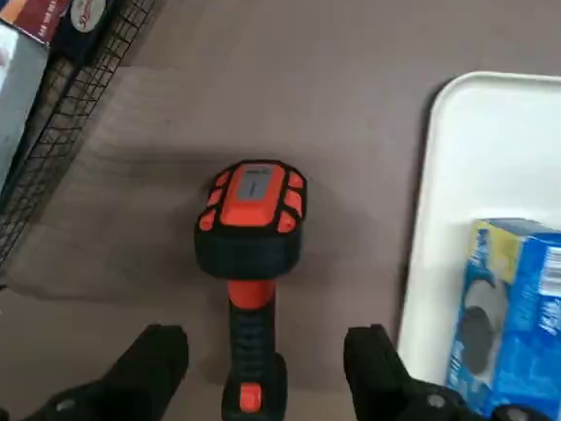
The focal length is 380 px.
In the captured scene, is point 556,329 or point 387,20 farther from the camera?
point 387,20

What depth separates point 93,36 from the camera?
267mm

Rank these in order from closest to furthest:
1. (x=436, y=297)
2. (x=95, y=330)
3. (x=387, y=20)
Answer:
(x=387, y=20)
(x=436, y=297)
(x=95, y=330)

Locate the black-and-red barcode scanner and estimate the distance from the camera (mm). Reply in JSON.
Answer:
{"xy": [254, 300], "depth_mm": 245}

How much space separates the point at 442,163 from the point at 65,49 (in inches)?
11.22

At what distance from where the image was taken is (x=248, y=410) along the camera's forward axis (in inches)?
10.16

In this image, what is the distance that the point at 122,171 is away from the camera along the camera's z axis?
0.31 meters

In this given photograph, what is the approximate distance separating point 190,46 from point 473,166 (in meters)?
0.24

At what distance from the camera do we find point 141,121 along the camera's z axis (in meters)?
0.31

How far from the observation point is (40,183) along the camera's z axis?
322mm

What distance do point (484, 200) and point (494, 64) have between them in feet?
0.34

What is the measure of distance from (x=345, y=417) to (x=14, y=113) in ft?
1.20

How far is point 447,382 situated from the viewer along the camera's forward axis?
12.42 inches

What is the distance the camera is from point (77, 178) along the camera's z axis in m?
0.32

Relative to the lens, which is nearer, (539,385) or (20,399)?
(539,385)

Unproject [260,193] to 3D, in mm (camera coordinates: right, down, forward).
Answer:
(-13, -11, 251)

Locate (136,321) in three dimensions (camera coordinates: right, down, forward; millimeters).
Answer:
(-129, 100, 337)

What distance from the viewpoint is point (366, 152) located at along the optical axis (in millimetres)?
294
